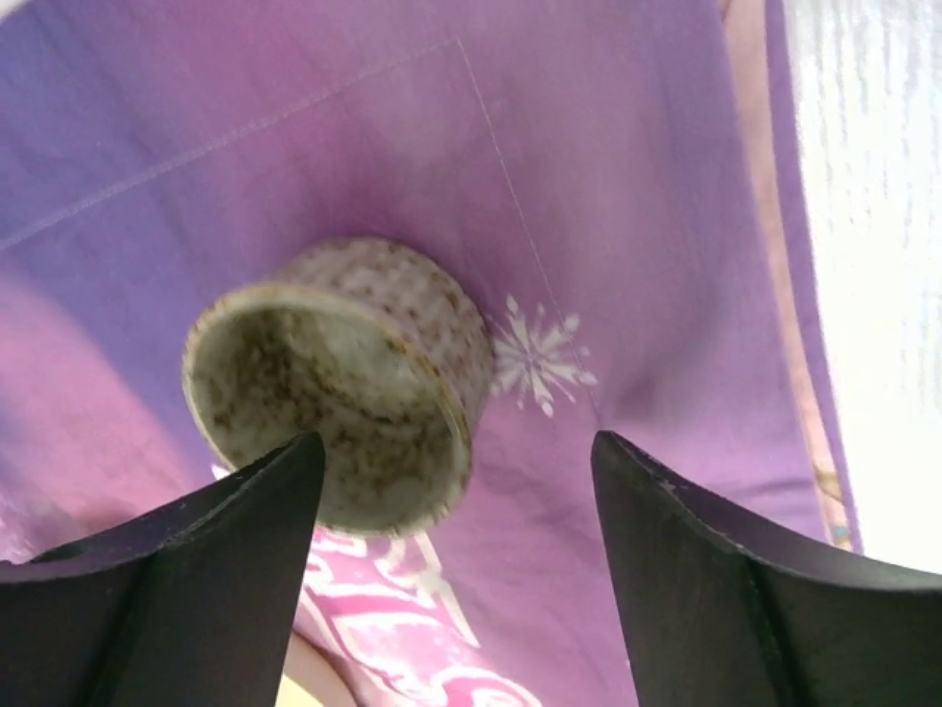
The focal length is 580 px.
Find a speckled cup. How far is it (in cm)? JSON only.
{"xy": [361, 345], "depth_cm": 15.6}
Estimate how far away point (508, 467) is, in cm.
17.2
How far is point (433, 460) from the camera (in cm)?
14.6
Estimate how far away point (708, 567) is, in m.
0.08
